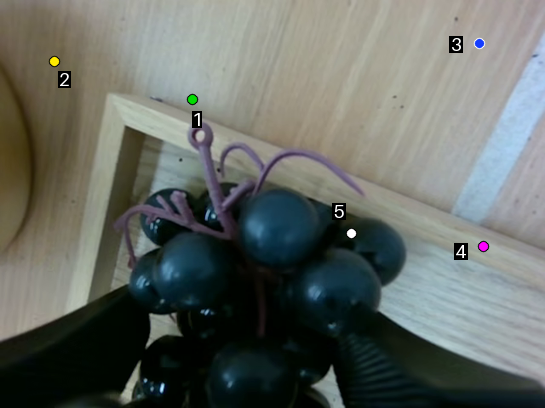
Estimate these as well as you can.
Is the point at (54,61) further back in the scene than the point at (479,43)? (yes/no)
Yes.
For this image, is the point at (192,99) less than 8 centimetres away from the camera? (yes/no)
No.
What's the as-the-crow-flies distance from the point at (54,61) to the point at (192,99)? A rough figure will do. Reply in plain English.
The real-world distance between the point at (54,61) and the point at (192,99) is approximately 6 centimetres.
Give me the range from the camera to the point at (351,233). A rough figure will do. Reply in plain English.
The depth at the point at (351,233) is 9 centimetres.
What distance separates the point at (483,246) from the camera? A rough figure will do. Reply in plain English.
The point at (483,246) sits 10 centimetres from the camera.
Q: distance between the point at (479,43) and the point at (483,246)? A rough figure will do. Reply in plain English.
The point at (479,43) and the point at (483,246) are 6 centimetres apart.
